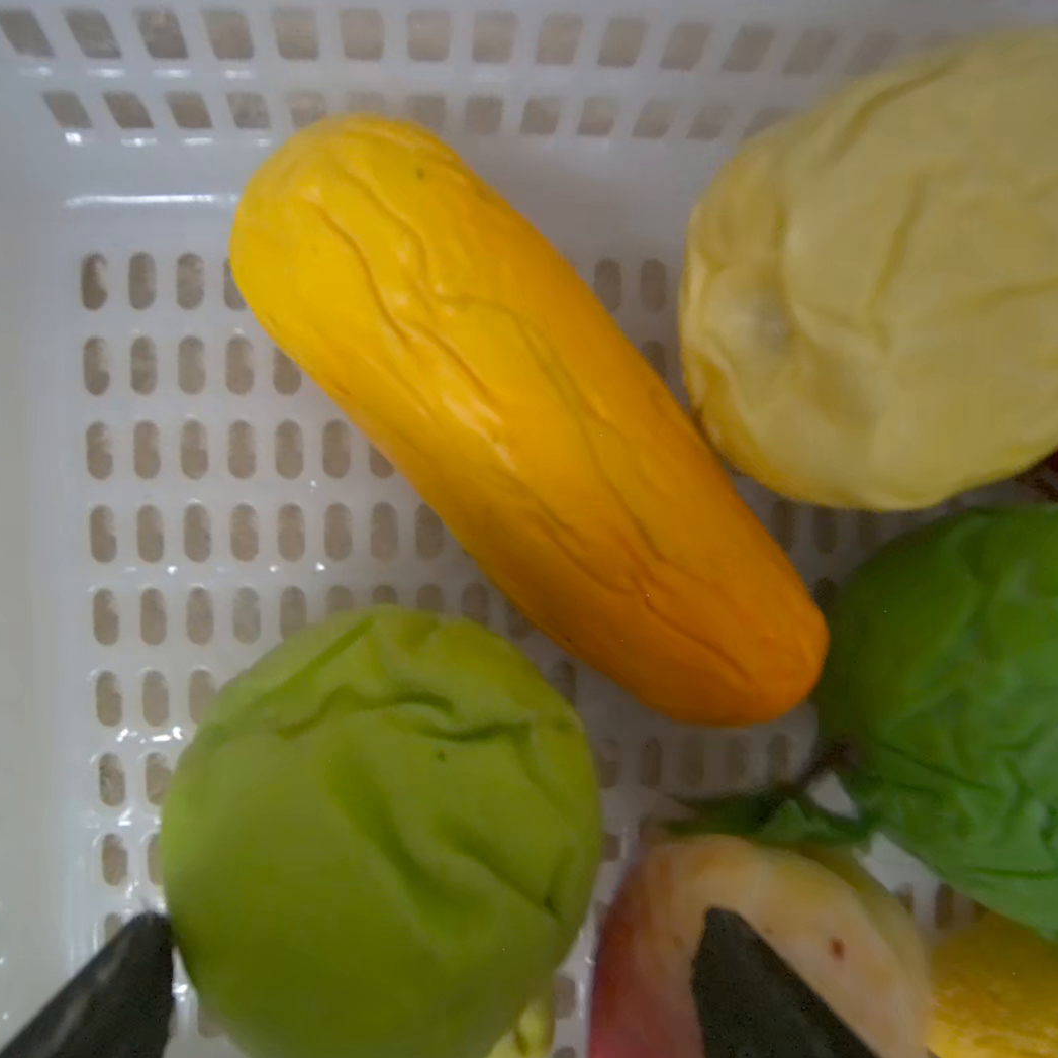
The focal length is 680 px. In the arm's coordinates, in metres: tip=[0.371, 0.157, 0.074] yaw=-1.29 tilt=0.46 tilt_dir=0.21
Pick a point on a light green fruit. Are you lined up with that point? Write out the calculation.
Light green fruit: at (378, 848)
Going straight down, the gripper lands at: (426, 963)
Gap right in the image ≈ -0.007 m
Gap up in the image ≈ 0.020 m
Image right, in the arm's axes = (cos(yaw), sin(yaw)) = (cos(-1.29), sin(-1.29)) = (0.277, -0.961)
Image up, in the arm's axes = (-sin(yaw), cos(yaw)) = (0.961, 0.277)
Move = gap right * image right + gap up * image up = -0.007 * (0.277, -0.961) + 0.020 * (0.961, 0.277) = (0.017, 0.012) m
Target = tip + move = (0.371, 0.157) + (0.017, 0.012) = (0.388, 0.169) m
Length of the move = sqrt(0.017^2 + 0.012^2) = 0.021 m
Lined up (within 0.02 m)? 0.021 >= 0.02, so no
